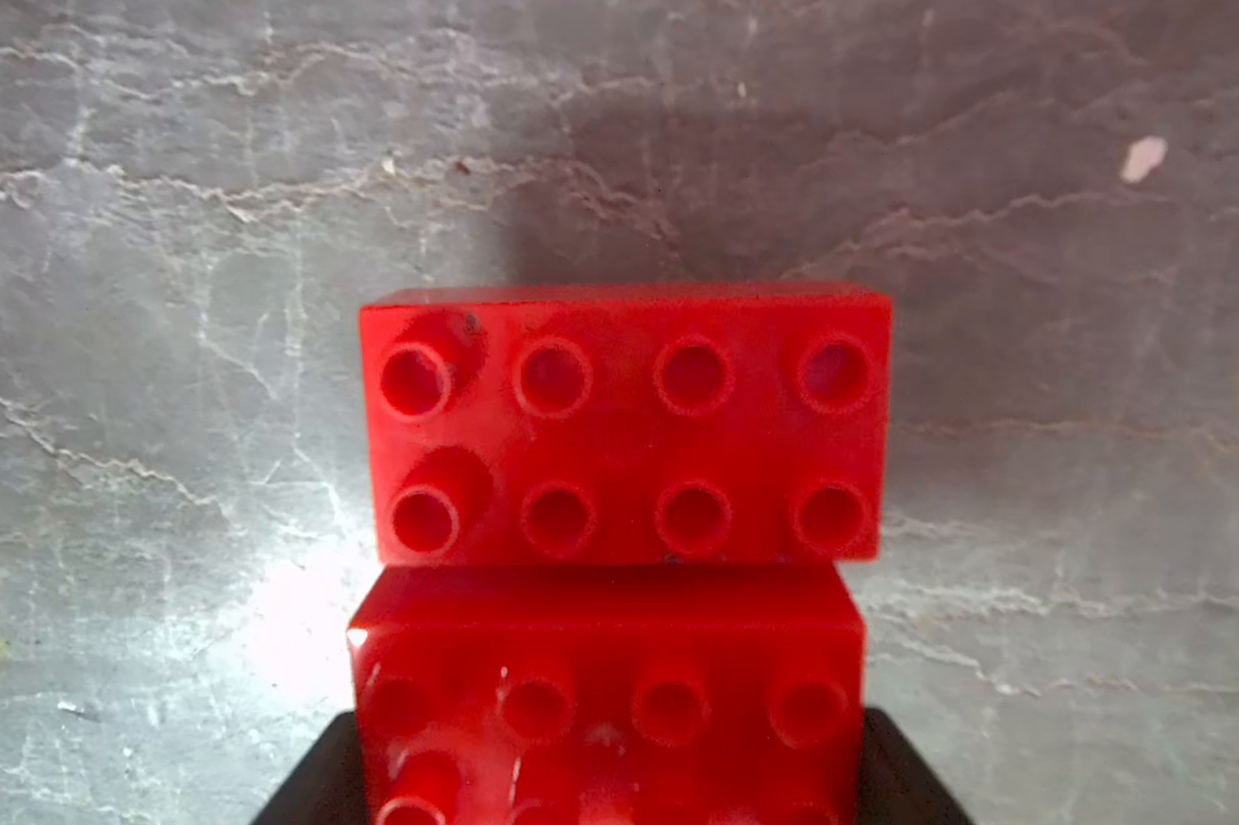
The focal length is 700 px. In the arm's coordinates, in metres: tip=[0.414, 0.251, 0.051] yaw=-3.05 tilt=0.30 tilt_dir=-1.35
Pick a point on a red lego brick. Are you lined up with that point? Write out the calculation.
Red lego brick: at (587, 422)
Where the gripper would land: (618, 759)
Gap right in the picture ≈ -0.004 m
Gap up in the picture ≈ 0.045 m
Picture right, in the arm's axes = (cos(yaw), sin(yaw)) = (cos(-3.05), sin(-3.05)) = (-0.996, -0.091)
Picture up, in the arm's axes = (-sin(yaw), cos(yaw)) = (0.091, -0.996)
Move = gap right × picture right + gap up × picture up = -0.004 × (-0.996, -0.091) + 0.045 × (0.091, -0.996) = (0.008, -0.044) m
Target = tip + move = (0.414, 0.251) + (0.008, -0.044) = (0.422, 0.207) m
Length of the move = √(0.008² + (-0.044)²) = 0.045 m
Lined up (within 0.02 m)? 0.045 ≥ 0.02, so no
